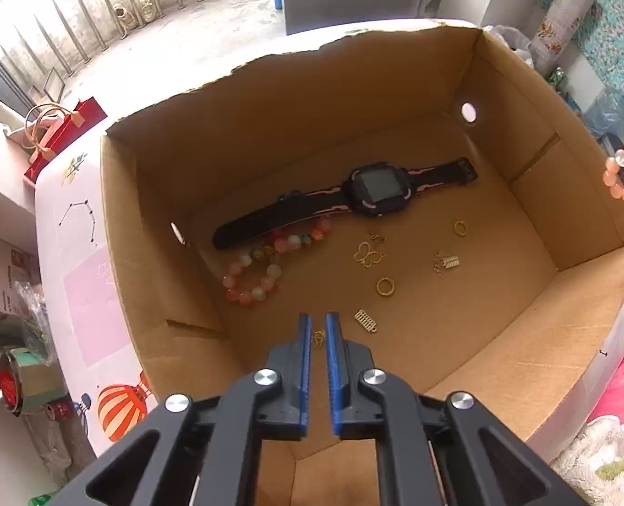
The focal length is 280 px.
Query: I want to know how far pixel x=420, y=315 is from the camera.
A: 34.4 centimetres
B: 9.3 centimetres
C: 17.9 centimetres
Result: C
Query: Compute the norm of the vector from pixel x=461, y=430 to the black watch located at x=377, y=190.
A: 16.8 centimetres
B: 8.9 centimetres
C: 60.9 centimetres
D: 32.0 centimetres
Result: A
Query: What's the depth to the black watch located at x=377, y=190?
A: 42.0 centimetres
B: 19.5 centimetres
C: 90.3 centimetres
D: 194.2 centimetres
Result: B
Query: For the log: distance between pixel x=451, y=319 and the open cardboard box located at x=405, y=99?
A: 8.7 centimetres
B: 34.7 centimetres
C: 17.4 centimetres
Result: C
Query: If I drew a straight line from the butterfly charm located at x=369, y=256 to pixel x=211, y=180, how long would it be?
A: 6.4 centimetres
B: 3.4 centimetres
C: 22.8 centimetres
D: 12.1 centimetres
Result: D
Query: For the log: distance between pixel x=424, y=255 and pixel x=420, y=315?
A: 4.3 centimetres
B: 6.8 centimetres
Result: A
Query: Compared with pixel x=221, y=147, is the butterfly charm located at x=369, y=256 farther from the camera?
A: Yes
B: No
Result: A
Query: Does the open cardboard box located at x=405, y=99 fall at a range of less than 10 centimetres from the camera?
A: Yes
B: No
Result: B
